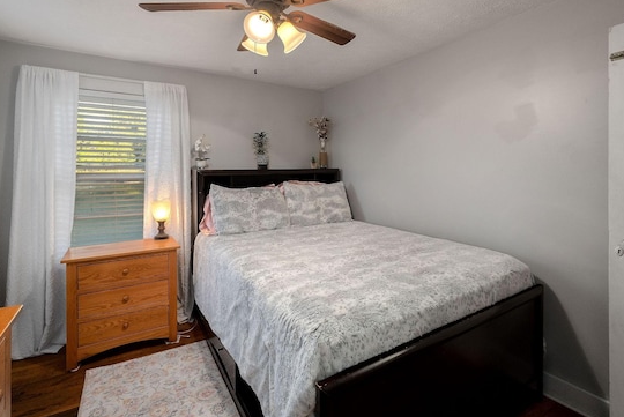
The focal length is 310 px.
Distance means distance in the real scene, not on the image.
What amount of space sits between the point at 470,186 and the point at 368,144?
1.24 m

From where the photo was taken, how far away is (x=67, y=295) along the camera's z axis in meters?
2.23

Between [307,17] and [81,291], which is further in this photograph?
[81,291]

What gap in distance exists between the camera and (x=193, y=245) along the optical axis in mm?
3024

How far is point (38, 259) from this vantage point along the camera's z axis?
99.4 inches

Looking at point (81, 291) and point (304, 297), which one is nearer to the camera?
point (304, 297)

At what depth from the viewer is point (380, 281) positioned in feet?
4.88

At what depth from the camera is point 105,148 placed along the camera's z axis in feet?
9.18

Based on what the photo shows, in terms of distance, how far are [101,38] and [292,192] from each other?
1.92 meters

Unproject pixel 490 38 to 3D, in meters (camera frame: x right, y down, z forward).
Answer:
(1.27, -1.21, 2.08)

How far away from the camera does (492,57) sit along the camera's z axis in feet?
6.81

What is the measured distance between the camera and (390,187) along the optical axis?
9.88ft

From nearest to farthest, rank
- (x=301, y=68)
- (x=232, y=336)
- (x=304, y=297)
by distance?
(x=304, y=297)
(x=232, y=336)
(x=301, y=68)

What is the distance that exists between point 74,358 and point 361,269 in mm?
2104

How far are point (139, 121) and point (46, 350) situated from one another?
77.3 inches

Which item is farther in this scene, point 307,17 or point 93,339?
point 93,339

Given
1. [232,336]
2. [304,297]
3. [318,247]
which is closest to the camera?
[304,297]

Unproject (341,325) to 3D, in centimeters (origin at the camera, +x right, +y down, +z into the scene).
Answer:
(11, 42, 112)

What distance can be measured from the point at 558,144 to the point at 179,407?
2.73 meters

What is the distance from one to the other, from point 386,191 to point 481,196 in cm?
97

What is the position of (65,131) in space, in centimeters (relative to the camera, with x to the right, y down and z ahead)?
(-197, -63, 256)

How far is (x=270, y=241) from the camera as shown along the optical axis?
7.70 ft

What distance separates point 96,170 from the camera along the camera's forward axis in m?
2.78
